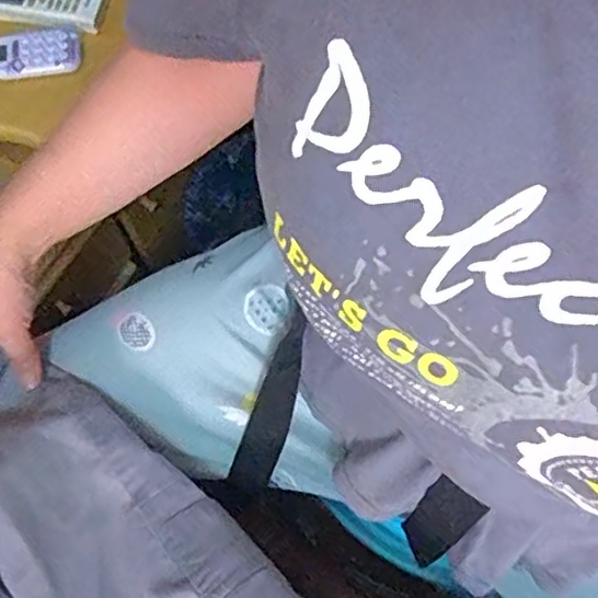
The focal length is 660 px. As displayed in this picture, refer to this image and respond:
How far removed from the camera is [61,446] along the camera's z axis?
438 millimetres

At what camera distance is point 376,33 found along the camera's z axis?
0.712 feet

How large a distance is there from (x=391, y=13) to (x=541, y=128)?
2.30 inches

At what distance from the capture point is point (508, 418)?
0.25 metres

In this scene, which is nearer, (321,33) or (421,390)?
(321,33)

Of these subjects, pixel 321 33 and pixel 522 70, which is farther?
pixel 321 33

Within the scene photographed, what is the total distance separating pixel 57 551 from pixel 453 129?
0.36 metres

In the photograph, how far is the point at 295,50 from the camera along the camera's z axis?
242 mm

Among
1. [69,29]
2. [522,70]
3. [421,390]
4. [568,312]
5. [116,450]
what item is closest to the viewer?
[522,70]

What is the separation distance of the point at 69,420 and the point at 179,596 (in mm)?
139

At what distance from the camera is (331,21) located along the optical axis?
0.22m

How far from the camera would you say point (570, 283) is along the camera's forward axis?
221 mm

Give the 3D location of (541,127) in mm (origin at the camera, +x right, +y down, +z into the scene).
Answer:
(74, -52, 209)

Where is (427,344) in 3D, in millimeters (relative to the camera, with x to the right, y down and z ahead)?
(49, 18, 255)

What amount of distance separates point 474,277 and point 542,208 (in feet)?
0.10

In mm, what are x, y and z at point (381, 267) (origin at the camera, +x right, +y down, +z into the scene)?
(31, -11, 250)

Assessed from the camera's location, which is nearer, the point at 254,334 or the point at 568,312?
the point at 568,312

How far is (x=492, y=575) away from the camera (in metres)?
0.41

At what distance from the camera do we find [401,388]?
0.29 meters

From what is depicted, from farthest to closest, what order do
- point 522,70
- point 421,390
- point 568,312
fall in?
point 421,390
point 568,312
point 522,70

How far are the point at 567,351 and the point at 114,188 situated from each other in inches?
12.79

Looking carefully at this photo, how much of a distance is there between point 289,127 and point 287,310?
24.7 centimetres

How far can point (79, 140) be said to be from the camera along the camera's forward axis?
44.0 cm
